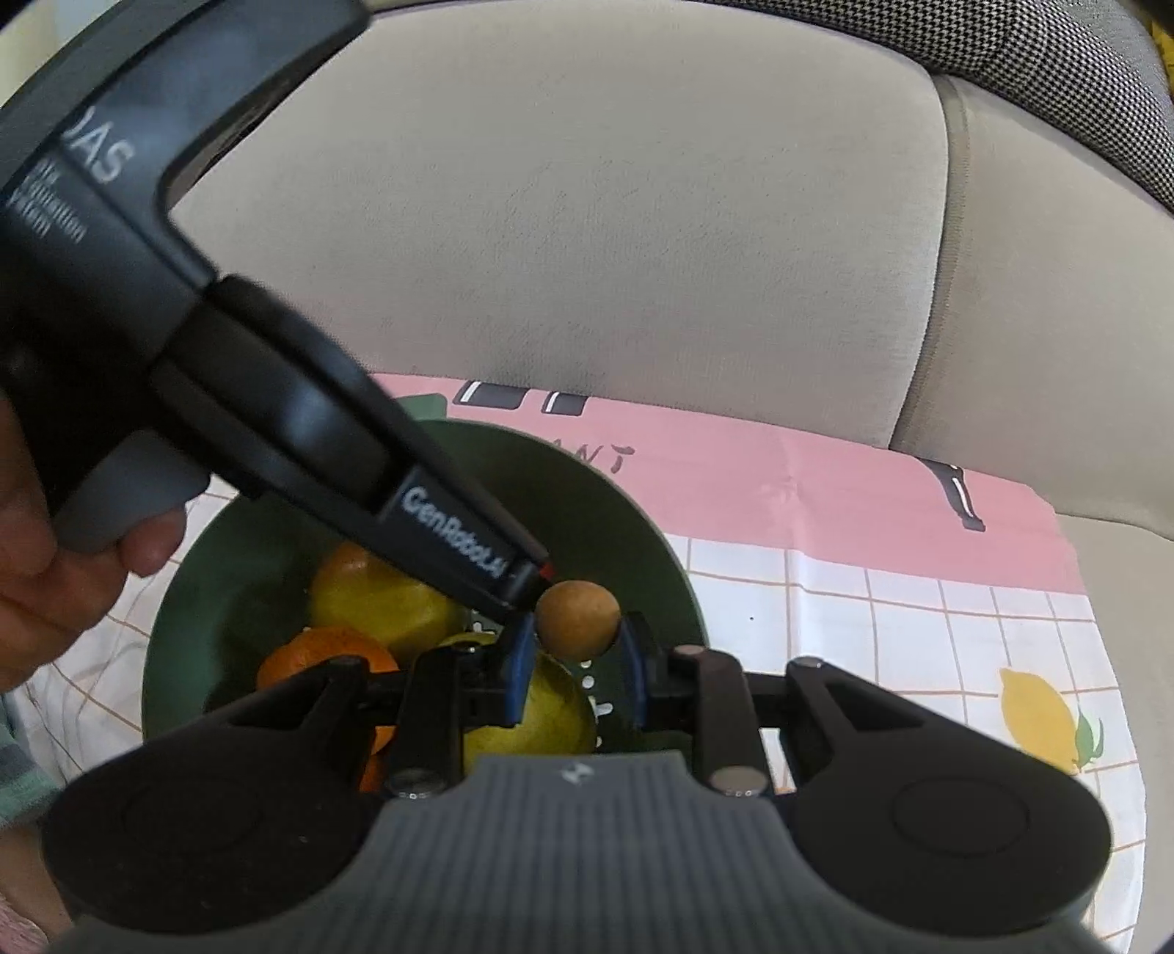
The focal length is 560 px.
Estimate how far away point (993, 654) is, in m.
0.218
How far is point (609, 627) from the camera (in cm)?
14.0
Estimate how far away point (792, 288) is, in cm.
31.1
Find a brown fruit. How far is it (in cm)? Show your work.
Position in the image: (577, 614)
Endpoints: (566, 659), (586, 580)
Size in the image = √((586 − 566)² + (659 − 580)²) = 81 px
True size ≈ 2.1 cm
Distance = focal length × true size ÷ size in the image = 560 × 2.1 ÷ 81 = 14.5 cm
